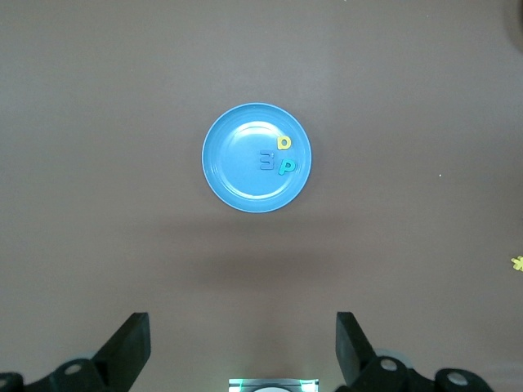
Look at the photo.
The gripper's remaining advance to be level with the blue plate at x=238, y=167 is 43 centimetres.
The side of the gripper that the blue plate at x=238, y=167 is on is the left.
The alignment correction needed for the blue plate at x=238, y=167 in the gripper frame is 4 centimetres left and 8 centimetres up.
